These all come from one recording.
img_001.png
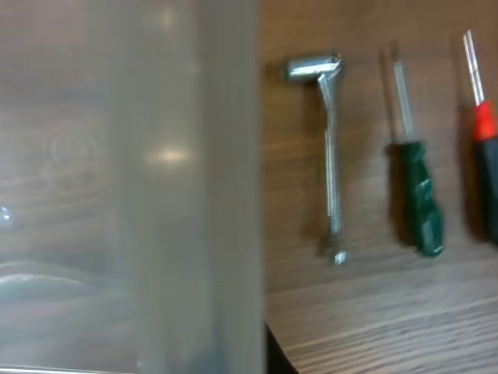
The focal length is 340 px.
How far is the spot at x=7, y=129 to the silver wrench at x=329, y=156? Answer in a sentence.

The real-world distance between the spot at x=7, y=129 and the silver wrench at x=329, y=156 is approximately 188 millimeters.

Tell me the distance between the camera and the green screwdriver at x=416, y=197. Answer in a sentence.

The estimated depth of the green screwdriver at x=416, y=197 from the camera is 210 millimeters.

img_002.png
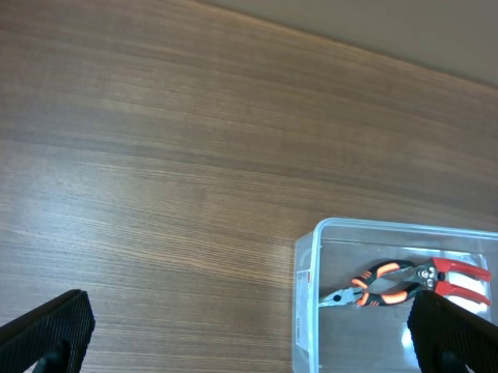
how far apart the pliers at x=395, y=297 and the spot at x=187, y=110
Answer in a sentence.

The pliers at x=395, y=297 and the spot at x=187, y=110 sit about 364 millimeters from each other.

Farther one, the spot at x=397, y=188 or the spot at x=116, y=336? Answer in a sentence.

Seen from the camera, of the spot at x=397, y=188 and the spot at x=116, y=336 the further one is the spot at x=397, y=188.

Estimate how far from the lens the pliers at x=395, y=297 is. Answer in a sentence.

The pliers at x=395, y=297 have a depth from the camera of 422 millimeters.

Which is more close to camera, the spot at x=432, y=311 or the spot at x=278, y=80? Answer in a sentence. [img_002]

When the spot at x=432, y=311 and the spot at x=278, y=80 are compared by distance to the camera, the closer is the spot at x=432, y=311.

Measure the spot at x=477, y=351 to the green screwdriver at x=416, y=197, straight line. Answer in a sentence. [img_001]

The spot at x=477, y=351 and the green screwdriver at x=416, y=197 are 124 millimeters apart.

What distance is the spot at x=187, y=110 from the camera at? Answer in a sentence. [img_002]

The range from the camera to the spot at x=187, y=110 is 452 millimeters.

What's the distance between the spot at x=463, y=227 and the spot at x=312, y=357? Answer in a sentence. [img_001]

The spot at x=312, y=357 lies at a distance from the spot at x=463, y=227 of about 134 millimeters.

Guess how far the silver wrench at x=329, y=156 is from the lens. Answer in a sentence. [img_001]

From where the picture was taken, the silver wrench at x=329, y=156 is about 214 millimeters away.

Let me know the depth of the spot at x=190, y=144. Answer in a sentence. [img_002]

The spot at x=190, y=144 appears at a camera distance of 441 millimeters.

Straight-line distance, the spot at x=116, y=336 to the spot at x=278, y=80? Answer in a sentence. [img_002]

Measured in 3D, the distance from the spot at x=116, y=336 to the spot at x=278, y=80 is 389 millimeters.

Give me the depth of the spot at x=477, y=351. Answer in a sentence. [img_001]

The camera sees the spot at x=477, y=351 at a depth of 237 millimeters.

